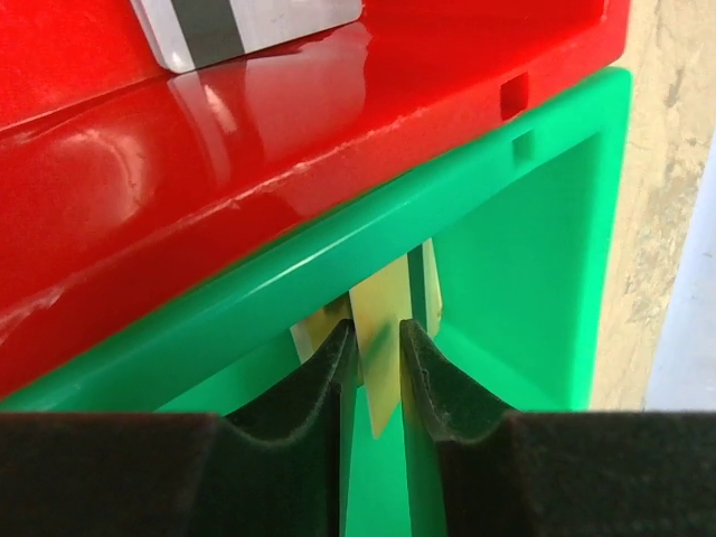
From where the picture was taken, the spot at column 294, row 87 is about 9cm away.
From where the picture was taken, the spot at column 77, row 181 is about 8cm away.
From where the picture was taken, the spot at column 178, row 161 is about 8cm away.
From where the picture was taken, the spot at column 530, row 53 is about 8cm away.
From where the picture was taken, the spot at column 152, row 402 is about 6cm away.
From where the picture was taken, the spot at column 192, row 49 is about 11cm away.
